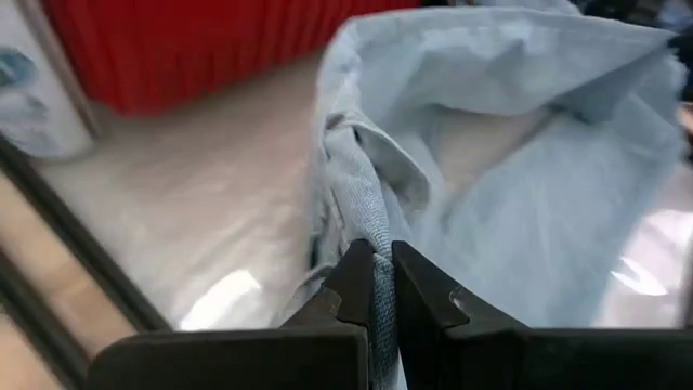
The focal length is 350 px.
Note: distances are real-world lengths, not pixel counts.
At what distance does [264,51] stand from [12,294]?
32.1 cm

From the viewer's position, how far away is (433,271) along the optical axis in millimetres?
83

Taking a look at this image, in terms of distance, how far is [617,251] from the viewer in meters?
0.511

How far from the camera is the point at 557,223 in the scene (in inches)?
19.50

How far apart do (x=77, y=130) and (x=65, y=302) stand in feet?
0.519

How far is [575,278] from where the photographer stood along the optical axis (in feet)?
1.519

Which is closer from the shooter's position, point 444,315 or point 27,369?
point 444,315

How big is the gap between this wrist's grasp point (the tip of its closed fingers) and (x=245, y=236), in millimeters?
284

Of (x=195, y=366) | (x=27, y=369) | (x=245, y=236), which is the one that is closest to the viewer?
(x=195, y=366)

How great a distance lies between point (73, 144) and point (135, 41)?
0.132 m

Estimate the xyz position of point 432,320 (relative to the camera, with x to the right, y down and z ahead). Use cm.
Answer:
(1.5, 2.2, 6.2)

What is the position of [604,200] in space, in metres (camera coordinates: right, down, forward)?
(0.405, 0.004, 0.551)

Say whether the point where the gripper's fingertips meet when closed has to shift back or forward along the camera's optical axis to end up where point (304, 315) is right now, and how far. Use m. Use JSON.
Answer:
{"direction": "back", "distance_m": 0.047}

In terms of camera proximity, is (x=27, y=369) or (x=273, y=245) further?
(x=273, y=245)

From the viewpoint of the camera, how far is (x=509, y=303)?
40.8 centimetres

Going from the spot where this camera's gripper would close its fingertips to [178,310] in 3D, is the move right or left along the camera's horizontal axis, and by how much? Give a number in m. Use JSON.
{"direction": "left", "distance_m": 0.165}

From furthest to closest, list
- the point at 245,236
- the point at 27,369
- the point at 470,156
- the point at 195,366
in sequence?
1. the point at 470,156
2. the point at 245,236
3. the point at 27,369
4. the point at 195,366

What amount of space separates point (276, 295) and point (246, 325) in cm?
4.0

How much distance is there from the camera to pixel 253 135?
42.9 centimetres

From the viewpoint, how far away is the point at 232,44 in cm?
35.8

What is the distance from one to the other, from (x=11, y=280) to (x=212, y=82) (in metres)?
0.248

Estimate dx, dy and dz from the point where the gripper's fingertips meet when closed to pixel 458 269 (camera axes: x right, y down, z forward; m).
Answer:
(0.116, 0.063, 0.297)

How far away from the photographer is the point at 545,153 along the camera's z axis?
1.817 feet

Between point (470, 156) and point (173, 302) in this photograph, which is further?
point (470, 156)

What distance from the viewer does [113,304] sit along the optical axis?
294 mm

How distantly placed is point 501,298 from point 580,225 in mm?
205

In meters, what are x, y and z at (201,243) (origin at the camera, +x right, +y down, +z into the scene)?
(-0.148, 0.045, 0.351)
